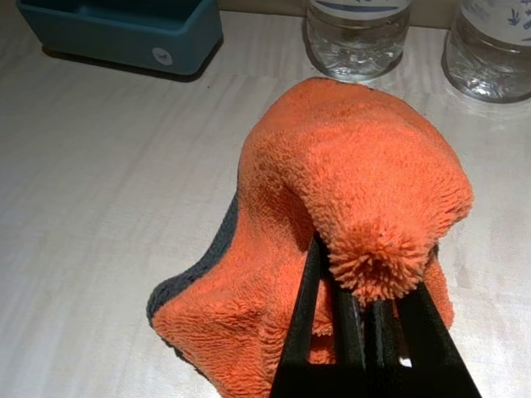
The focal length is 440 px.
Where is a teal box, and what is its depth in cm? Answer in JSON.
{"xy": [153, 34], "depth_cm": 25.2}
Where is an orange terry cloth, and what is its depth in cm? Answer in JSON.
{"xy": [352, 175], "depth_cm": 11.0}
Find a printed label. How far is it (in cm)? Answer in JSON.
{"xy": [527, 22], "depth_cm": 22.0}
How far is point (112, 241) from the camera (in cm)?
21.9
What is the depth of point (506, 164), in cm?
24.0
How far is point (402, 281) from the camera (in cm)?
9.9
